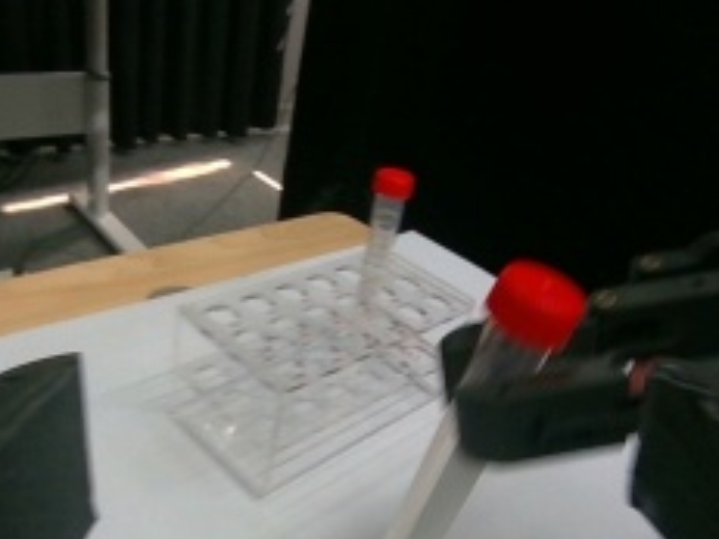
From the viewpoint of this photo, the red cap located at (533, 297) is 153 millimeters away.
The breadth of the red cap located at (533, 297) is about 21 millimeters.
